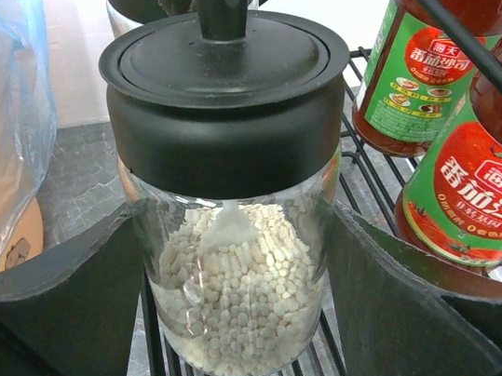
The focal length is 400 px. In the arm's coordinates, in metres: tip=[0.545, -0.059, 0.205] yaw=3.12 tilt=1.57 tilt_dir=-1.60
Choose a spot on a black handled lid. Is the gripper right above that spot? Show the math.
Black handled lid: pixel (223, 75)
Where the gripper would land: (235, 206)
Error right in the picture ≈ -0.003 m
Error up in the picture ≈ -0.008 m, ignoring height (the point only appears above the landing spot because of the viewpoint)
Picture right, in the arm's axes = (cos(yaw), sin(yaw)) = (cos(3.12), sin(3.12)) = (-1.000, 0.022)
Picture up, in the arm's axes = (-sin(yaw), cos(yaw)) = (-0.022, -1.000)
Move = error right × picture right + error up × picture up = -0.003 × (-1.000, 0.022) + (-0.008) × (-0.022, -1.000) = (0.003, 0.008) m
Target = tip + move = (0.545, -0.059) + (0.003, 0.008) = (0.548, -0.051) m
Length of the move = √(0.003² + 0.008²) = 0.009 m
Lined up (within 0.02 m)? 0.009 < 0.02, so yes
